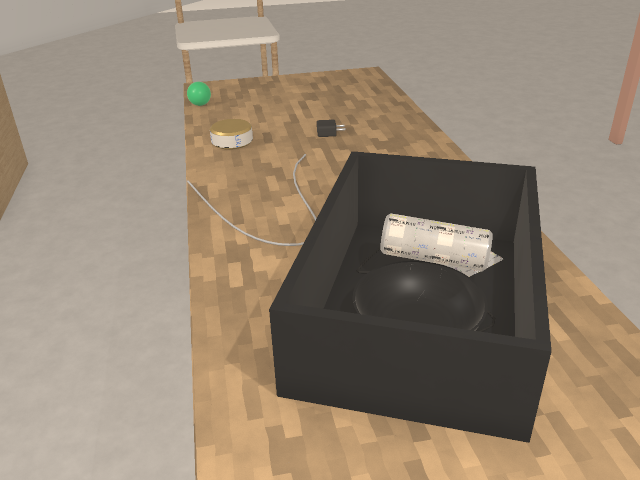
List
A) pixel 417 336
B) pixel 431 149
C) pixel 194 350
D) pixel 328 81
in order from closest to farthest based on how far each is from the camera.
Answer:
pixel 417 336
pixel 194 350
pixel 431 149
pixel 328 81

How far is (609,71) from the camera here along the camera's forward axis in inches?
139.05

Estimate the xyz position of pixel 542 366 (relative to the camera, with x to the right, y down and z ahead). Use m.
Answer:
(0.198, 0.113, 0.537)

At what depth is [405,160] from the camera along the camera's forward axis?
2.841 ft

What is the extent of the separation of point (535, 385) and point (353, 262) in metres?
0.35

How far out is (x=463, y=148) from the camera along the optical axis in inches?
104.85

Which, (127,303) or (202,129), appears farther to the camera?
(127,303)

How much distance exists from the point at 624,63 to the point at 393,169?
3417 mm

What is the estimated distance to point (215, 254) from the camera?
0.89m

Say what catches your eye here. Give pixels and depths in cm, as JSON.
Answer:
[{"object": "plug", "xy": [328, 128], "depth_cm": 123.5}]

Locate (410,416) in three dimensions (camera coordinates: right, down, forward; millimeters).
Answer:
(92, 179, 613)

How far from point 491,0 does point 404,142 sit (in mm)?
4716

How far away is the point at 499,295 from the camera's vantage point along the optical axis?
0.78 metres

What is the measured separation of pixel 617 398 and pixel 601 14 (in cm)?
493.9

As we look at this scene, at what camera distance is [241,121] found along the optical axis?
123.9 centimetres

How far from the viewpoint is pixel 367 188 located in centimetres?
90.6

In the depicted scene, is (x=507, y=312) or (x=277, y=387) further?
(x=507, y=312)

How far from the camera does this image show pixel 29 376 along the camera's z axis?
1541 mm
